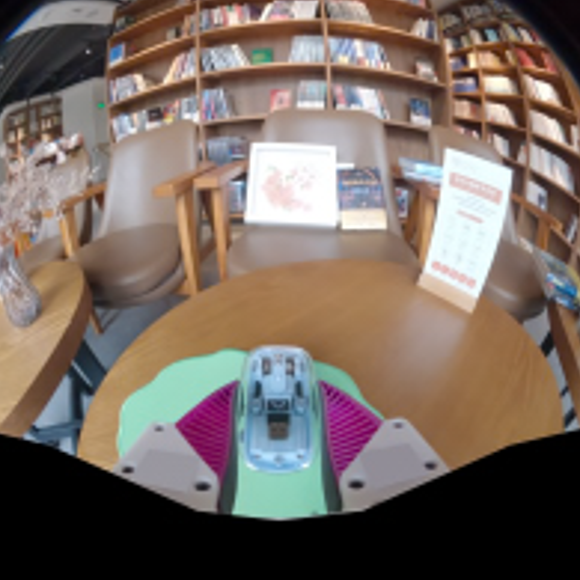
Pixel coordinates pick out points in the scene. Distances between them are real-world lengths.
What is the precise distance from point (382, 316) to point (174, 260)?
2.059ft

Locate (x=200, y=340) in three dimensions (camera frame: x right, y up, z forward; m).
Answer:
(-0.108, -0.062, 0.299)

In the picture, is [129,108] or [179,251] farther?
[129,108]

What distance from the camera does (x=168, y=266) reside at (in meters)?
0.701

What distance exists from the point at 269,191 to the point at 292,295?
1.843 ft

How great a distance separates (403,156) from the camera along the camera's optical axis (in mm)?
1791

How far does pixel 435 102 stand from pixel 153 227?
2.135 meters

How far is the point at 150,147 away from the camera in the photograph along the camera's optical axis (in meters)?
0.836

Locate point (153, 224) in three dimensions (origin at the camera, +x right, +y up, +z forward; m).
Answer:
(-0.539, 0.258, 0.906)

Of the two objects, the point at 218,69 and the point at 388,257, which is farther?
the point at 218,69

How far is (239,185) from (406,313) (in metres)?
1.639

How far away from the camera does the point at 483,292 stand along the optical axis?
0.582 m

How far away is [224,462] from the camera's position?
0.256ft

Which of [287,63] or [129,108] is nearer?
[287,63]

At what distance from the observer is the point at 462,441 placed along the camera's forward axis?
176mm

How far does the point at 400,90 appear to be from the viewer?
1.412 meters

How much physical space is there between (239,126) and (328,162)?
1.371 metres

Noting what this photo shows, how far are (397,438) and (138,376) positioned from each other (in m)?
0.271

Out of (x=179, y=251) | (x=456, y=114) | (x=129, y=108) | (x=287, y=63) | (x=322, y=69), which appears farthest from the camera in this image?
(x=456, y=114)

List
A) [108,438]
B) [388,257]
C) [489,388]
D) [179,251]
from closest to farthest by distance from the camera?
[108,438]
[489,388]
[388,257]
[179,251]

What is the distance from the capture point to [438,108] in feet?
4.465

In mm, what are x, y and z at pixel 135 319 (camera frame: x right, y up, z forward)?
(-761, -151, 1119)

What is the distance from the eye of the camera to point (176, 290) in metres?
0.761
